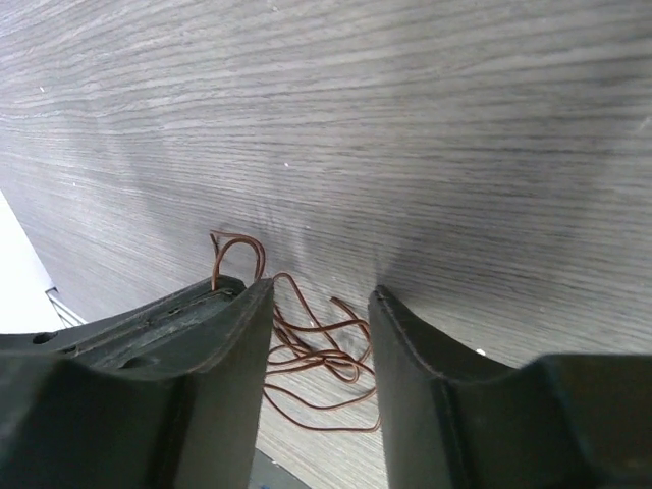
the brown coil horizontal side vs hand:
right
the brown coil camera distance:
18.6 cm
